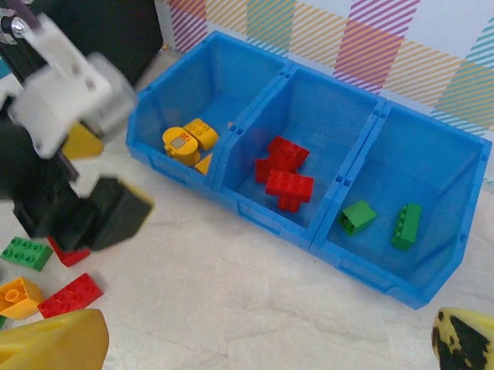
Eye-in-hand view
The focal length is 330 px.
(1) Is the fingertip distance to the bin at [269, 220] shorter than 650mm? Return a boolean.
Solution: true
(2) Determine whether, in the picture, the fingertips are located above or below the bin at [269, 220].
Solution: below
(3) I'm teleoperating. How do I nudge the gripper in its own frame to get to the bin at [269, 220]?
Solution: right 3mm, down 142mm, forward 314mm
